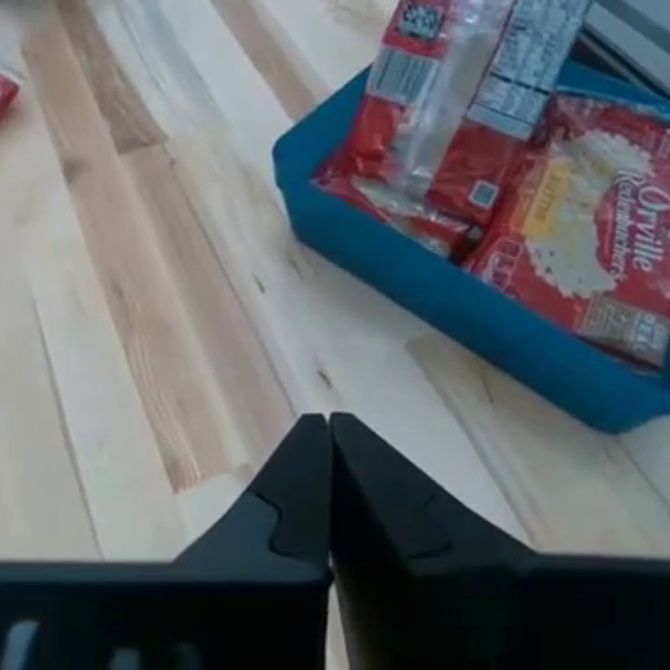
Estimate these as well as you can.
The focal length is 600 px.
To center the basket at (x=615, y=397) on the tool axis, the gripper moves 16.1 cm to the right and 7.4 cm down.
